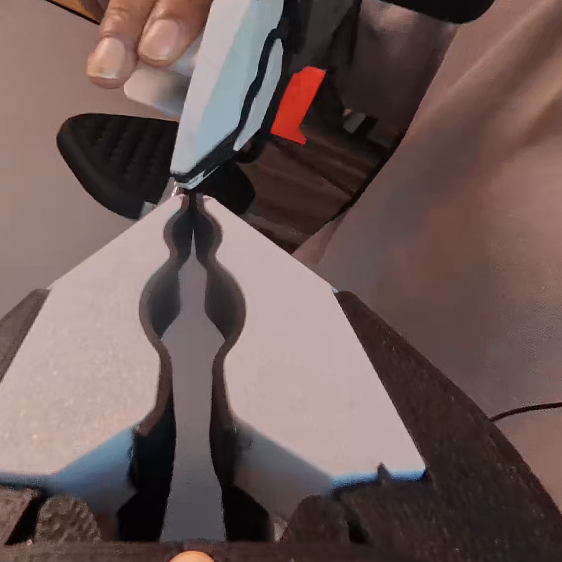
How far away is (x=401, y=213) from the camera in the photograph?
0.32 meters

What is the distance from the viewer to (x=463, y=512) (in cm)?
6.8

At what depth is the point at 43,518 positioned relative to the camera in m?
0.06

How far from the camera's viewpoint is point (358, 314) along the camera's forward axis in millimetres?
96

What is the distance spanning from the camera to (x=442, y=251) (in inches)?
11.20

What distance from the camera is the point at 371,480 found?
6.9 centimetres

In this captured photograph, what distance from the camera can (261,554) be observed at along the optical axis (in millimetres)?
55

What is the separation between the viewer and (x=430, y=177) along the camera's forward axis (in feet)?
1.03

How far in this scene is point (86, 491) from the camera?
64 mm
